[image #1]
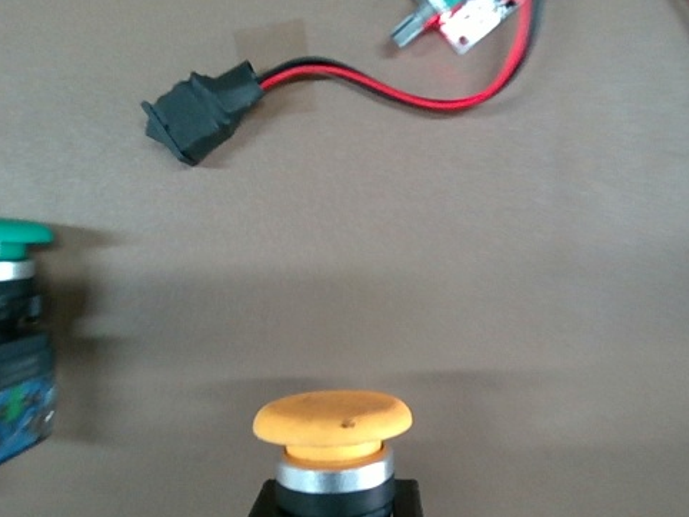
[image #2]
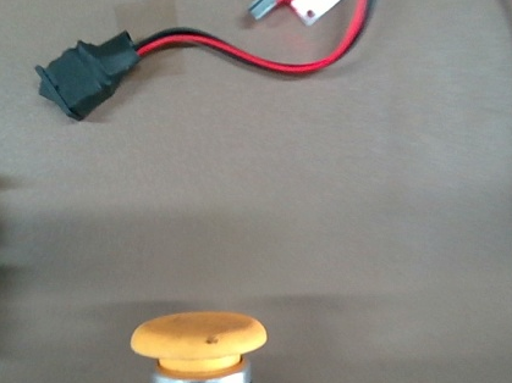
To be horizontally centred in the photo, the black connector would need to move right.
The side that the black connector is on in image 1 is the left.
